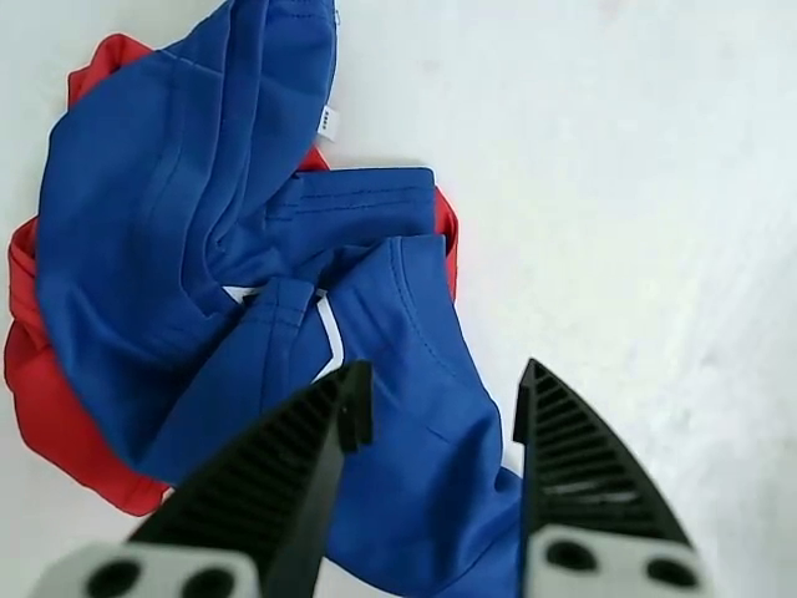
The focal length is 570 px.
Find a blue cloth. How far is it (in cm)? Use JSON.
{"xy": [188, 249], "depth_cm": 18.8}
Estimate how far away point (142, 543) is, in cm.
8.0
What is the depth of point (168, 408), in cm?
20.0
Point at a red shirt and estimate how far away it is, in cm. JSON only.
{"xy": [50, 388], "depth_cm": 21.3}
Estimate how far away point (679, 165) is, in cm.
23.4
